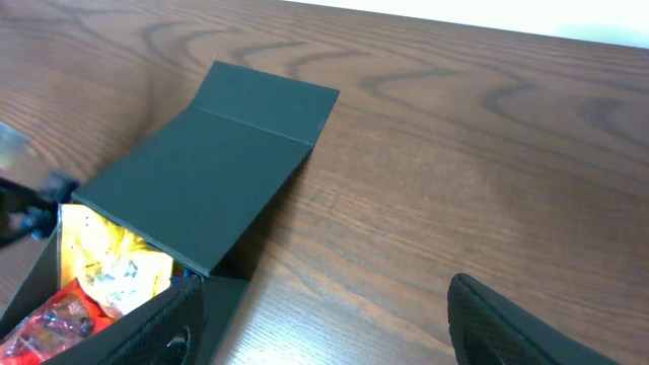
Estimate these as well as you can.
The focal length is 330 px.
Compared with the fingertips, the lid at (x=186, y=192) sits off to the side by 0.145 meters left.
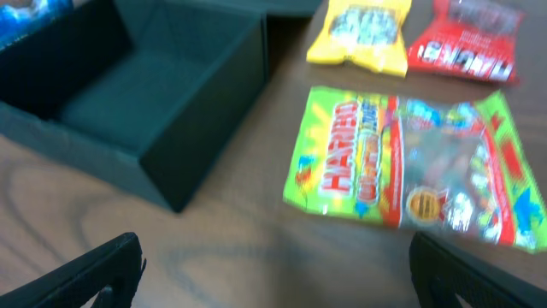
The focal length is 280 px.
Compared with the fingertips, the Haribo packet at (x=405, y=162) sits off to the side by 0.107 meters right.
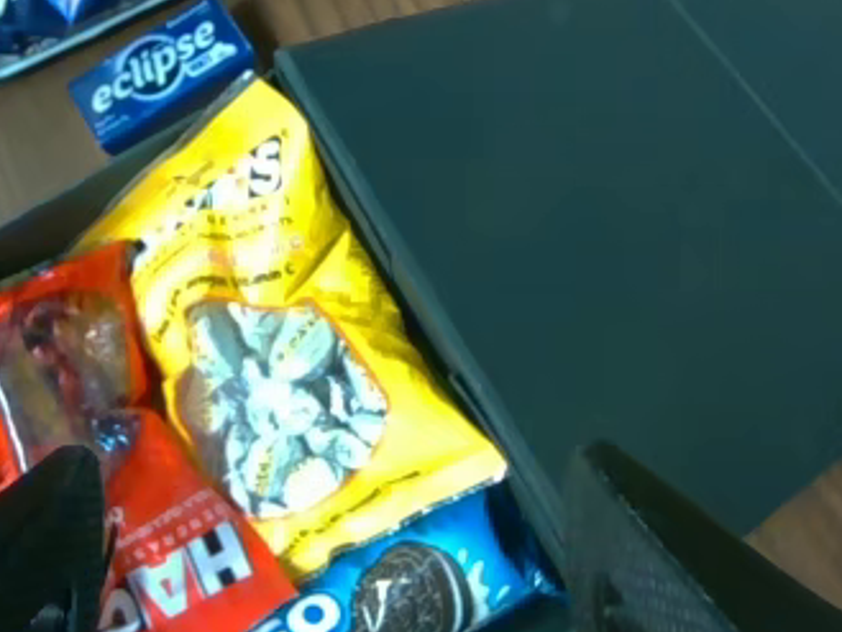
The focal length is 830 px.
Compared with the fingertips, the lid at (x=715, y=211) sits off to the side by 0.141 meters right.
